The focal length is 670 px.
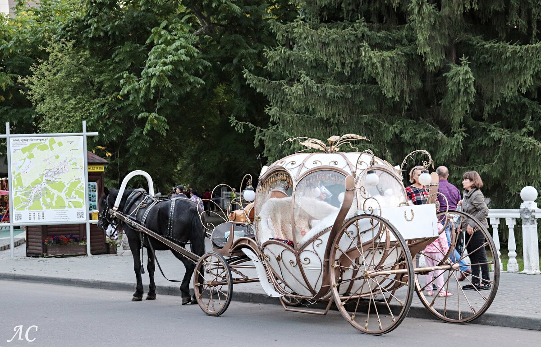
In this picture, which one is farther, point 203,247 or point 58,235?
point 58,235

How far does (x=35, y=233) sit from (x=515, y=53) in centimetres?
1288

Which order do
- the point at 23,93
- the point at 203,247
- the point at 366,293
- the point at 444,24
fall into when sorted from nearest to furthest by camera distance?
1. the point at 366,293
2. the point at 203,247
3. the point at 444,24
4. the point at 23,93

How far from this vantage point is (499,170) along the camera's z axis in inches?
632

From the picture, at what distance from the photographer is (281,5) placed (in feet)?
75.1

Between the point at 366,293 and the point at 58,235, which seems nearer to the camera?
the point at 366,293

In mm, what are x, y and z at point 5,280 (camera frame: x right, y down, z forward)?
(-5620, 2267, 14133)

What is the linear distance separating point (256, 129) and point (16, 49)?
11133 mm

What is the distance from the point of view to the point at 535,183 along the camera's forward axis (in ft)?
52.1

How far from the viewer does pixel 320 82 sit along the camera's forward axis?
17.7 metres

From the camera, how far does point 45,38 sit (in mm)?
25672

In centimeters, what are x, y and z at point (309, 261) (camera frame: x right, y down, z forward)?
(45, 101, 765)

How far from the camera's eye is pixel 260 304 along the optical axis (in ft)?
33.5

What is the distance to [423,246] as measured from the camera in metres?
7.69

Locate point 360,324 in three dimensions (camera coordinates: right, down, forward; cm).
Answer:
(111, 184, 816)

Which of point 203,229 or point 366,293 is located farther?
point 203,229

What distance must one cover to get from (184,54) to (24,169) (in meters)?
6.08

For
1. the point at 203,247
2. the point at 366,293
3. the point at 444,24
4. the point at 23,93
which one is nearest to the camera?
the point at 366,293

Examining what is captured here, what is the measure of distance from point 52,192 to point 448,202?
34.5 ft

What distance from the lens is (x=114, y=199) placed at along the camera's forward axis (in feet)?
36.9

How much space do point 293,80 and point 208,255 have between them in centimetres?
1058

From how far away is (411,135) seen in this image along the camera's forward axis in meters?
16.6

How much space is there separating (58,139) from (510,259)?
11083 millimetres
